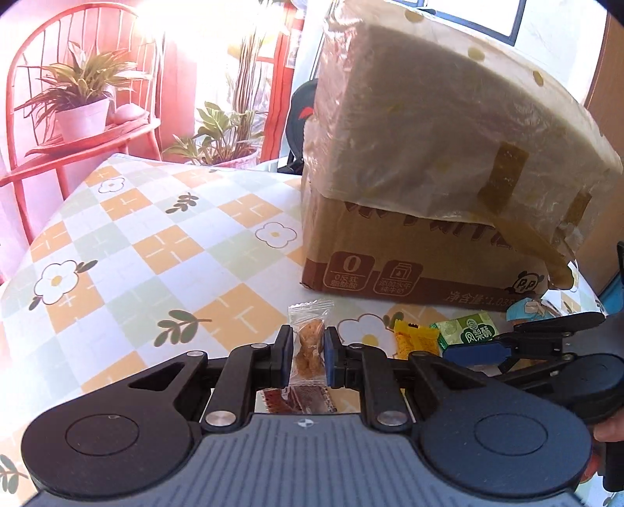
> Give the pixel coordinates of the table.
x=129, y=250
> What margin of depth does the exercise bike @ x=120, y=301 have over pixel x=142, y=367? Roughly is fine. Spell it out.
no exercise bike in view
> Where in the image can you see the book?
not in this picture
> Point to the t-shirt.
not in the image
